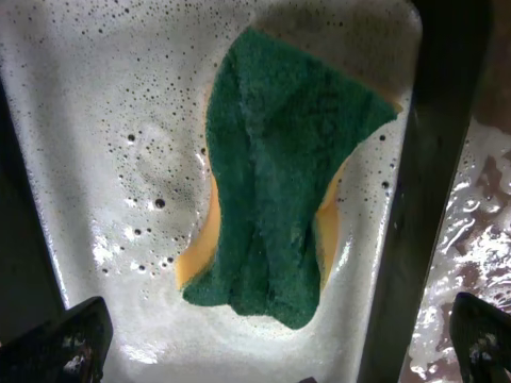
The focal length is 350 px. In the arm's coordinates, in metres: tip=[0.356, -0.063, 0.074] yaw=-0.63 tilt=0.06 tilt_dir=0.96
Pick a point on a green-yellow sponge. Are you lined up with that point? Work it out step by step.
Green-yellow sponge: at (277, 181)
Going straight down, the gripper lands at: (282, 227)
Offset right in the picture ≈ -0.002 m
Offset up in the picture ≈ 0.021 m
Picture right, in the arm's axes = (cos(yaw), sin(yaw)) = (cos(-0.63), sin(-0.63)) = (0.808, -0.589)
Picture up, in the arm's axes = (-sin(yaw), cos(yaw)) = (0.589, 0.808)
Move = offset right · picture right + offset up · picture up = -0.002 · (0.808, -0.589) + 0.021 · (0.589, 0.808) = (0.011, 0.018) m
Target = tip + move = (0.356, -0.063) + (0.011, 0.018) = (0.367, -0.045) m
Distance to move = √(0.011² + 0.018²) = 0.021 m
Lined up (within 0.02 m)? 0.021 ≥ 0.02, so no
